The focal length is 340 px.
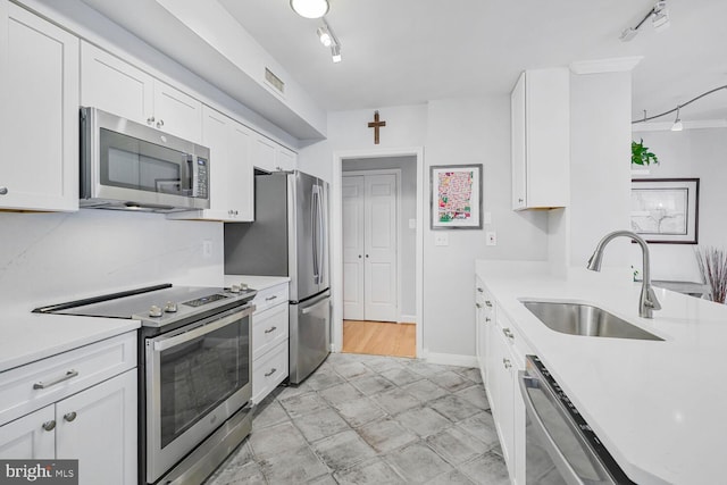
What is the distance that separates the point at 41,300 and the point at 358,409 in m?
1.92

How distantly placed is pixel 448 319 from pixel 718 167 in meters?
3.37

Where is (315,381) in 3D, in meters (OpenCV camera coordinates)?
(-0.41, 1.19, 2.91)

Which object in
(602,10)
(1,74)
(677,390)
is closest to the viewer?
(677,390)

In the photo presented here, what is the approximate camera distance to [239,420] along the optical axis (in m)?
1.97

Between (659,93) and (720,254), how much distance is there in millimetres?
1916

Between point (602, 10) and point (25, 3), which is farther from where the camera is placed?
point (602, 10)

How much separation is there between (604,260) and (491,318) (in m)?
1.14

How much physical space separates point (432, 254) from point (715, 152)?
330 cm

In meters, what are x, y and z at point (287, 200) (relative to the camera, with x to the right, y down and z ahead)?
(-0.61, -0.34, 2.75)

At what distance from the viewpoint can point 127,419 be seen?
134cm

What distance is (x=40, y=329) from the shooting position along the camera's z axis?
48.6 inches

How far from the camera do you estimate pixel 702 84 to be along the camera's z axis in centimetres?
287

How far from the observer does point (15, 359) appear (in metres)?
0.97

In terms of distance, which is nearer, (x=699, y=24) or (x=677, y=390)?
(x=677, y=390)

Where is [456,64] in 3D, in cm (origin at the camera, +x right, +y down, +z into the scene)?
(71, -137, 261)

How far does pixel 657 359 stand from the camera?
37.9 inches

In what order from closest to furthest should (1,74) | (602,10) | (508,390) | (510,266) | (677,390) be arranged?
(677,390), (1,74), (508,390), (602,10), (510,266)

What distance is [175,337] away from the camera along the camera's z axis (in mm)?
1486

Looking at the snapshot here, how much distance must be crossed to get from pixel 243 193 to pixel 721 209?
191 inches

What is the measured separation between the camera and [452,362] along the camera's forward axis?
129 inches

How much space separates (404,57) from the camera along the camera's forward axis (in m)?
2.52

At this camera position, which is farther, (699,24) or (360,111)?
(360,111)
